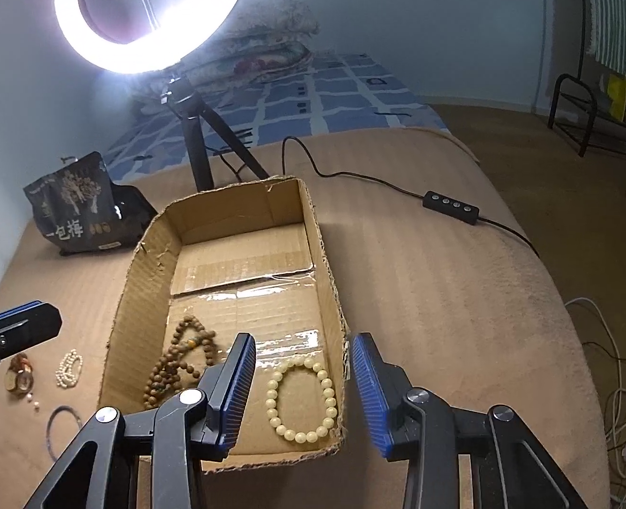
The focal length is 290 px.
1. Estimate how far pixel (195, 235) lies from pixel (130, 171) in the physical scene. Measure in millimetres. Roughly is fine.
416
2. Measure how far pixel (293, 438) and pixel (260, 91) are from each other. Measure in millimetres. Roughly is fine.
936
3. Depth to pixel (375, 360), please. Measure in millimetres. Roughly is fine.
96
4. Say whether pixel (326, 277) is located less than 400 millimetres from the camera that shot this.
yes
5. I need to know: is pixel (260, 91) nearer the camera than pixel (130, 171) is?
no
